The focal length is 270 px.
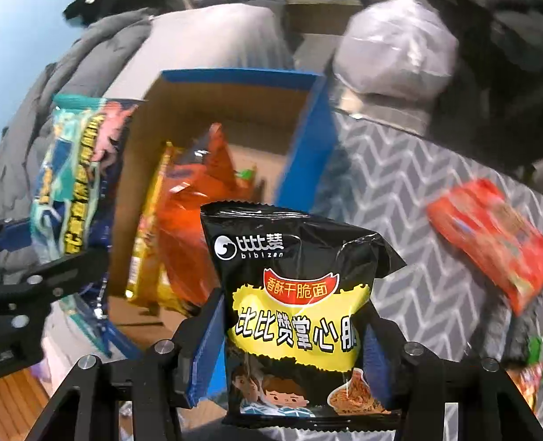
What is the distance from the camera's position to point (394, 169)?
275 mm

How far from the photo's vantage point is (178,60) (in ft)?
2.851

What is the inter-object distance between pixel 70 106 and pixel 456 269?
1.148 ft

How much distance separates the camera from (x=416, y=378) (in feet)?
0.188

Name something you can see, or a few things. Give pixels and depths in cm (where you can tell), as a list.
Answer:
- black-and-yellow noodle-snack packet (300, 317): 9.7 cm
- grey chevron tablecloth (423, 189): 25.9 cm
- blue-walled cardboard box (300, 127)

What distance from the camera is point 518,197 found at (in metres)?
0.216

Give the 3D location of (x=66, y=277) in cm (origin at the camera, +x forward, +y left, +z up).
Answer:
(10.5, 10.2, -2.7)

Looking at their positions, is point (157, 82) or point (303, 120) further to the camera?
point (157, 82)

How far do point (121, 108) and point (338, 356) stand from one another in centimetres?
14.9

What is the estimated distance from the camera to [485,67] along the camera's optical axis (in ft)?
1.402

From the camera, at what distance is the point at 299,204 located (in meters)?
0.247

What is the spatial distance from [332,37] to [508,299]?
5.038 feet

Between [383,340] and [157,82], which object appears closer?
[383,340]

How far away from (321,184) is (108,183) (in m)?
0.225

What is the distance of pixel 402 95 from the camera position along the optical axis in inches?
18.14

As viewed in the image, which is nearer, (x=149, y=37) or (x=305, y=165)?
(x=305, y=165)

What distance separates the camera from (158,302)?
31.0 centimetres

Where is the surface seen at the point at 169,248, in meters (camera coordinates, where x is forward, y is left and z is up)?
(0.194, 0.077, -0.021)
